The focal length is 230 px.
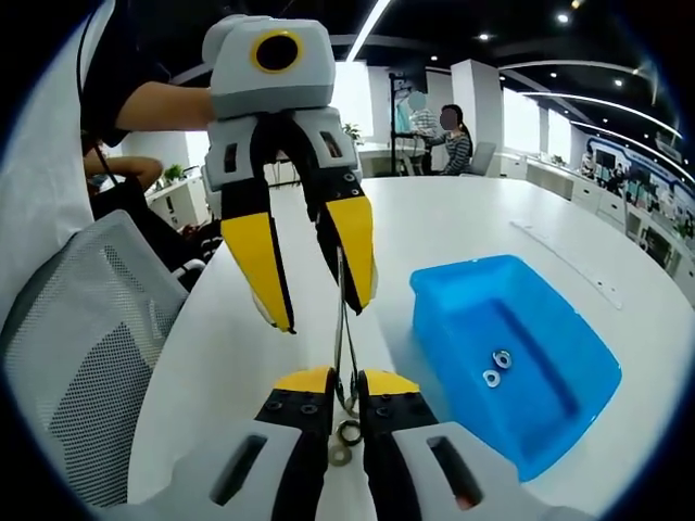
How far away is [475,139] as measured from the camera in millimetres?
3138

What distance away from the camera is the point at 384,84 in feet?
10.72

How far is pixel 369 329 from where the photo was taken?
197mm

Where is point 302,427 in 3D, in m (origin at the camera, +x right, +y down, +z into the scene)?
(-0.015, 0.051, 0.058)

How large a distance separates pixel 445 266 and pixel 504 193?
0.61 metres

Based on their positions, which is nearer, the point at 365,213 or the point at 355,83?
the point at 365,213

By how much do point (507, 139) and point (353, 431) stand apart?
5374mm

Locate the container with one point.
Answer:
[548,315]

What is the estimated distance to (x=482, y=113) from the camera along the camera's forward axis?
9.411 feet

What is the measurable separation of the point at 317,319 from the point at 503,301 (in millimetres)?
189

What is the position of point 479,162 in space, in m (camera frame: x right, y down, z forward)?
(1.233, -0.976, 1.761)

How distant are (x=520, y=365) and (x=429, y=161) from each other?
8.053 ft

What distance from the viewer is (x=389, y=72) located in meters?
1.46

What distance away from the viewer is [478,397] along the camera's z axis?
9.4 cm

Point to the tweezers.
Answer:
[343,315]

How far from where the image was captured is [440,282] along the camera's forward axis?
0.585ft

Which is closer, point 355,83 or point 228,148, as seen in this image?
point 228,148

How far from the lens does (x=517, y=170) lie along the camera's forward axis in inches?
89.39

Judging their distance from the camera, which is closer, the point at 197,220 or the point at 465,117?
the point at 197,220
